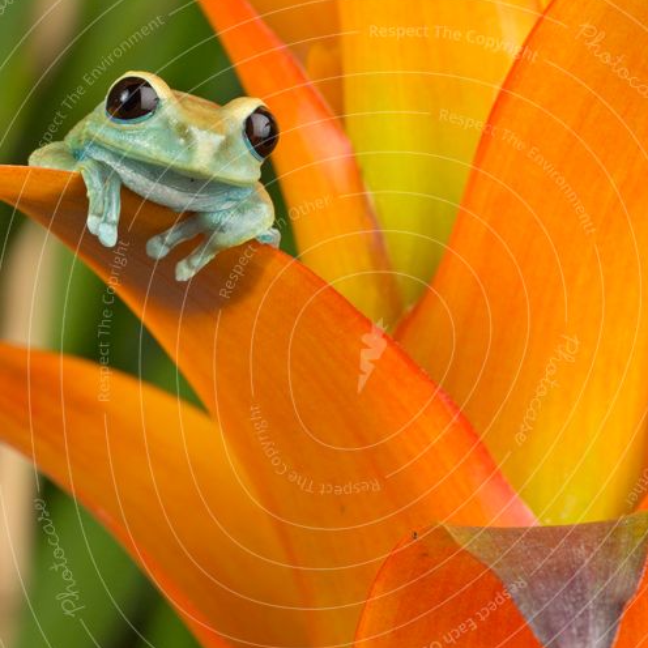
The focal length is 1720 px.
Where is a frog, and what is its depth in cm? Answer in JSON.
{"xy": [173, 165], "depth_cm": 18.1}
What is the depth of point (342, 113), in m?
0.203
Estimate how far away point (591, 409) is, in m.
0.191
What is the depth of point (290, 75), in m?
0.198
